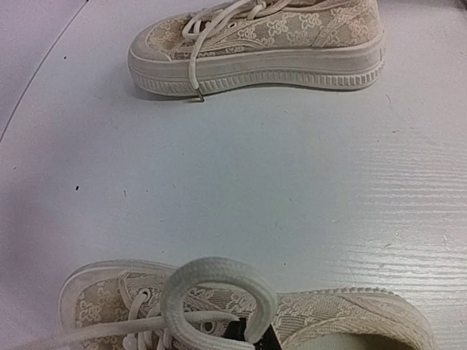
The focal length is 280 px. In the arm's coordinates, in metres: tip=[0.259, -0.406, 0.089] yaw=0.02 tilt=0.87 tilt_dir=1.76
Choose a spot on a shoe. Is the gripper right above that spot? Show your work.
Shoe: at (365, 318)
Spot straight below the gripper: (278, 317)
Error right in the picture ≈ 0.044 m
Error up in the picture ≈ 0.001 m
Picture right, in the arm's axes = (cos(yaw), sin(yaw)) = (cos(0.02), sin(0.02)) = (1.000, 0.020)
Picture up, in the arm's axes = (-sin(yaw), cos(yaw)) = (-0.020, 1.000)
Move = error right · picture right + error up · picture up = 0.044 · (1.000, 0.020) + 0.001 · (-0.020, 1.000) = (0.044, 0.002) m
Target = tip + move = (0.259, -0.406) + (0.044, 0.002) = (0.303, -0.404) m
Distance to move = √(0.044² + 0.002²) = 0.044 m
Lined up (within 0.02 m)? 0.044 ≥ 0.02, so no
